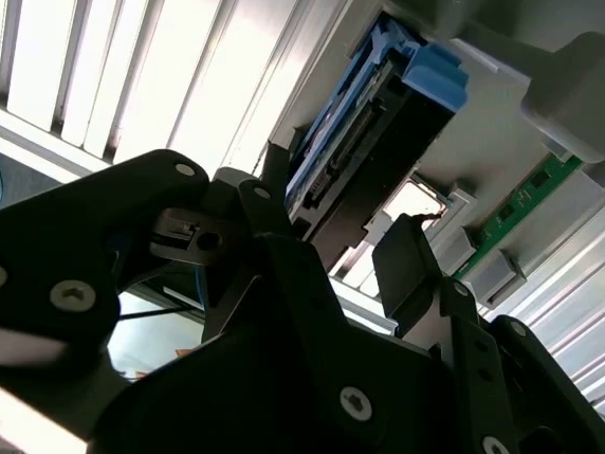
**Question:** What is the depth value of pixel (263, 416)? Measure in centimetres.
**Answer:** Roughly 6.4 cm.

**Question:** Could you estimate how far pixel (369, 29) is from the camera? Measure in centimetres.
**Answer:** Roughly 20.6 cm.

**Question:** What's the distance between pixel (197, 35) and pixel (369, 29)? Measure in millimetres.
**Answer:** Roughly 110 mm.

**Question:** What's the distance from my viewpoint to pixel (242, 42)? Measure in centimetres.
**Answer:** Roughly 25.4 cm.

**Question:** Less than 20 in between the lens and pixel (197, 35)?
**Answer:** Yes.

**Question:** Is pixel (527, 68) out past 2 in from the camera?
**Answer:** Yes.

